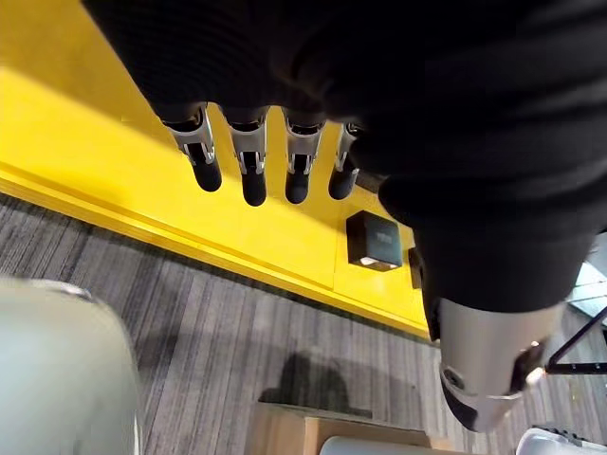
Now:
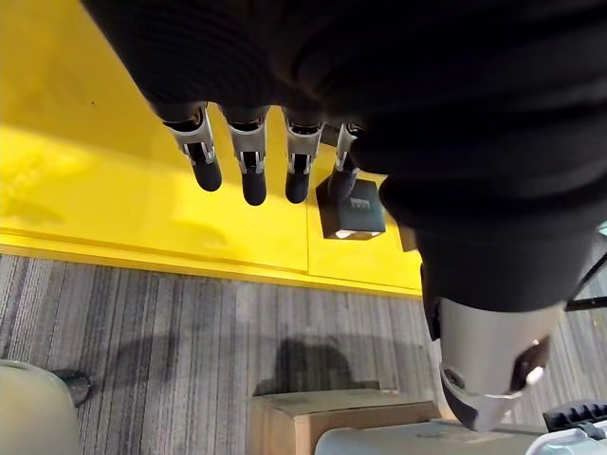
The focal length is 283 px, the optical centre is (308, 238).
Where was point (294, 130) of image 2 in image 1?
on the gripper
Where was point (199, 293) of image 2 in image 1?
[225, 295]
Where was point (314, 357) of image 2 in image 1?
[316, 376]
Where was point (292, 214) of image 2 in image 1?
[322, 237]
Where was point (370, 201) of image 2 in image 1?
[392, 237]
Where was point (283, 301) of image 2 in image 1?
[295, 317]
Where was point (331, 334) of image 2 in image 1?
[334, 357]
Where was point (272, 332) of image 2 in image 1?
[283, 344]
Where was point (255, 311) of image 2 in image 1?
[270, 321]
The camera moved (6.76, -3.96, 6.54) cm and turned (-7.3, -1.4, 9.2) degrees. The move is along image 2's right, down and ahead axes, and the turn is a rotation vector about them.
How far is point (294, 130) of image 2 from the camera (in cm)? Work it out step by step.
In image 1: it moves with the camera, so can't triangulate
Depth: about 13.4 cm
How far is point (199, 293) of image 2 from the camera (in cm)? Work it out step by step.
In image 1: (225, 295)
Lens distortion: small
Without the rotation = (225, 295) rotated by (7.3, 1.4, -9.2) degrees = (241, 270)
Parallax in x = 241 - 199 = 42 px
Pixels from centre = 241 - 308 = -67 px
Depth = (focal length * move right - pixels from centre * move ahead) / parallax = (283 * 6.76 - (-67) * 6.54) / 42 = (1913.08 - (-438.18)) / 42 = 2351.26 / 42 = 56.0 cm
